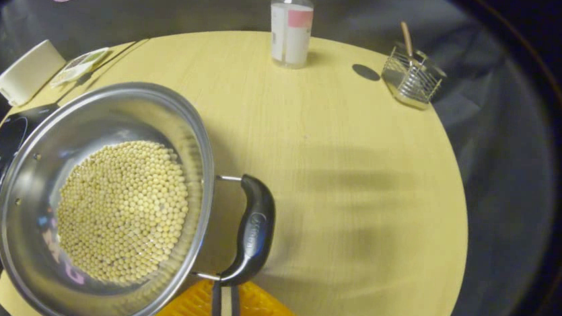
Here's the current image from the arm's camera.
camera to the dark disc at pixel (x=366, y=72) distance pls -> 37.3 centimetres
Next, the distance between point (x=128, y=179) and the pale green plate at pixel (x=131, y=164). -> This image doesn't seem to have a pale green plate in it.
